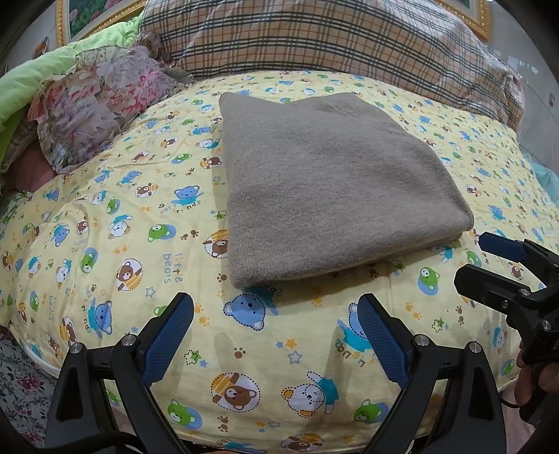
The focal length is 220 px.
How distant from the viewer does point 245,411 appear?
0.105m

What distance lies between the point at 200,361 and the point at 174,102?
0.525 metres

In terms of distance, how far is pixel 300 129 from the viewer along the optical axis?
0.605 ft

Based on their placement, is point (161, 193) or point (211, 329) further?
point (161, 193)

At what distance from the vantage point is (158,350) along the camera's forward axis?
0.071 m

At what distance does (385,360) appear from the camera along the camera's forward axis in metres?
0.074

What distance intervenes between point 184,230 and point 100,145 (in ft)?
1.120

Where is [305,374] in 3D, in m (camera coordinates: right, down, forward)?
(0.019, 0.090, 0.116)

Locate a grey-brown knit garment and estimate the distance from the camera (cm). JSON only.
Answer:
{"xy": [332, 189], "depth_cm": 15.3}

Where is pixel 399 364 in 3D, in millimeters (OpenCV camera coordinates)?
(48, 51, 62)

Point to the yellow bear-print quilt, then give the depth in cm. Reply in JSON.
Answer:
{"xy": [122, 244], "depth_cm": 17.1}

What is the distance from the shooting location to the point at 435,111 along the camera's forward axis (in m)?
0.421

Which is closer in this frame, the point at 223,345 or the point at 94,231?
the point at 223,345

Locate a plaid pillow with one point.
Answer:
(332, 35)

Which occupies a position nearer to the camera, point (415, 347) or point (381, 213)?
point (415, 347)

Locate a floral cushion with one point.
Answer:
[94,105]

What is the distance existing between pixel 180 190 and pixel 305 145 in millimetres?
144

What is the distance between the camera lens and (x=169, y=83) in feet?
1.399

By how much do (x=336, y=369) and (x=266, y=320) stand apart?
58mm

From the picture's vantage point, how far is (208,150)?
0.915ft

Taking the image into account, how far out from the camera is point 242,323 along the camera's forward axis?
0.445 ft
